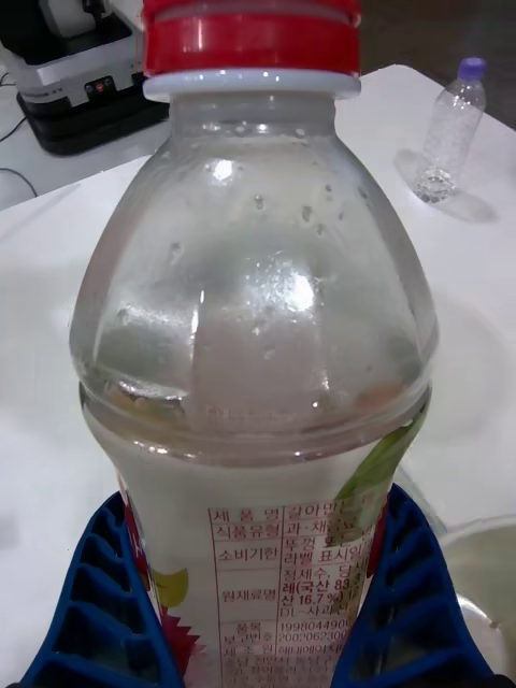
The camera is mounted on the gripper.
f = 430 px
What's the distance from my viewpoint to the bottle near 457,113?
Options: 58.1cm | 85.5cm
58.1cm
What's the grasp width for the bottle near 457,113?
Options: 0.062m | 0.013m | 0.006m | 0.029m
0.062m
